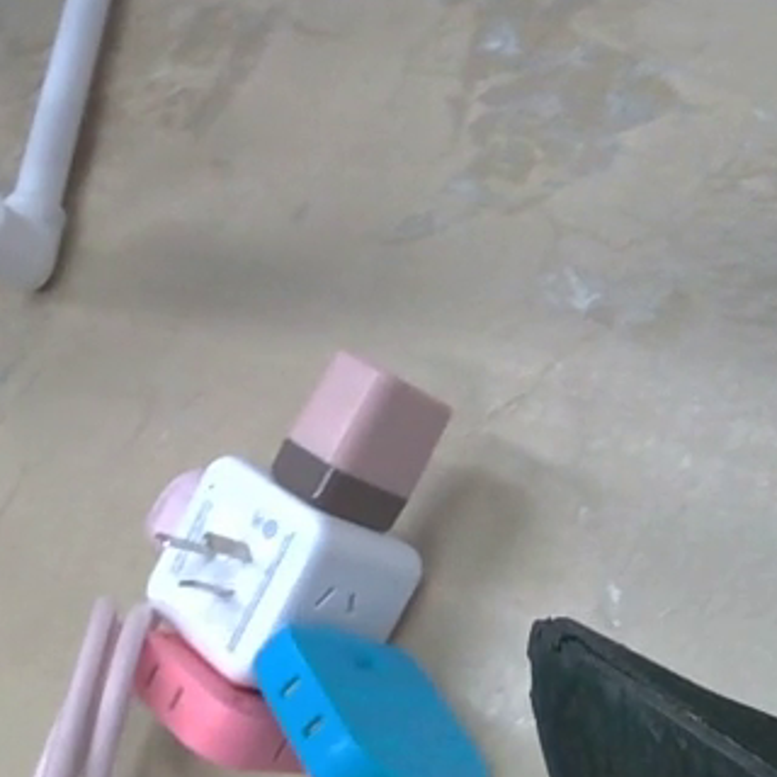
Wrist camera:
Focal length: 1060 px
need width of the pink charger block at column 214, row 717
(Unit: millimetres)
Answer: 21 millimetres
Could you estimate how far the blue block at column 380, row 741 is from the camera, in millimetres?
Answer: 269 millimetres
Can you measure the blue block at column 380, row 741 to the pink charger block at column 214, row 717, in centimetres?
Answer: 5.0 centimetres
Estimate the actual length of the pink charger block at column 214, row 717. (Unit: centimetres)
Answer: 5.5 centimetres
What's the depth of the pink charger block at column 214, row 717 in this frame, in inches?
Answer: 11.6 inches
